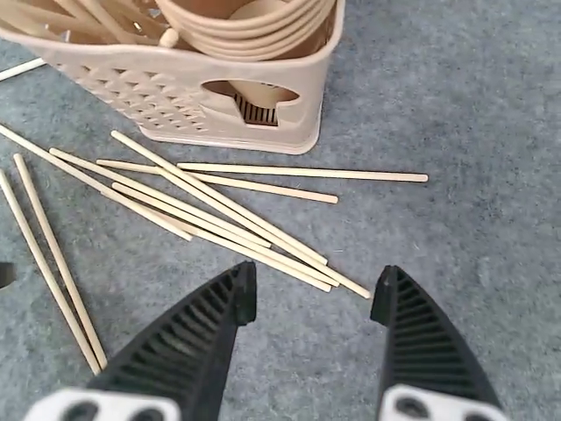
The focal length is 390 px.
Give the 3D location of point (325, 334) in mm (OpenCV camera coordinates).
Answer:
(27, 94, 300)

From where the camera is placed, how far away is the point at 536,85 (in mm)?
316

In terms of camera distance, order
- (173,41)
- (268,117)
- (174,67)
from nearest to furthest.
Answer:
(173,41), (174,67), (268,117)

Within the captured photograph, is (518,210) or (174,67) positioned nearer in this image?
(174,67)

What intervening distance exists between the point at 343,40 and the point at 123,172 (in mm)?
207

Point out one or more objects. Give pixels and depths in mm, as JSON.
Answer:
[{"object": "basket", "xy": [175, 97], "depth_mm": 219}]

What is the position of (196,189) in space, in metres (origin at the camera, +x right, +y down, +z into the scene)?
(-0.073, -0.017, 0.310)

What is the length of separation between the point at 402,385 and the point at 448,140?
270 millimetres

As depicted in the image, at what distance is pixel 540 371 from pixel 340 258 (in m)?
0.170

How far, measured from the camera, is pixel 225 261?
0.307m

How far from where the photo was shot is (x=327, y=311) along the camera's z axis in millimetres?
301

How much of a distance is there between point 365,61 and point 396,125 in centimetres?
5.9

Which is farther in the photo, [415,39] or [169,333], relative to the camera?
[415,39]

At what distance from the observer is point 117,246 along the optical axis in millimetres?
309

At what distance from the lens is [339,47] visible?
32.3cm

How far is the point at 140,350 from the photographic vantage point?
89mm

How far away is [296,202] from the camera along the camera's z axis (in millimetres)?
311

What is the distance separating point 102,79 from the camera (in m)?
0.202
